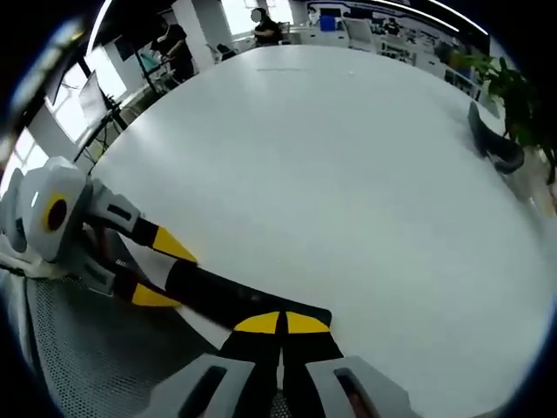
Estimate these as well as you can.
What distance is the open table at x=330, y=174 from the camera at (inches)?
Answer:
7.9 inches.
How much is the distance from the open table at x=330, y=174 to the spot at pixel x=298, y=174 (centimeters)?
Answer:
3.7 centimeters.
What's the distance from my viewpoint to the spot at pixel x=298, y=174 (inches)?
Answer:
8.1 inches.
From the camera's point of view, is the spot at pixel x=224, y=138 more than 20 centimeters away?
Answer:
Yes.
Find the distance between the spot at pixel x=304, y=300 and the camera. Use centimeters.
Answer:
14.7 centimeters.
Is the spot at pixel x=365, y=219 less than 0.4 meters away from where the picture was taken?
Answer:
Yes.
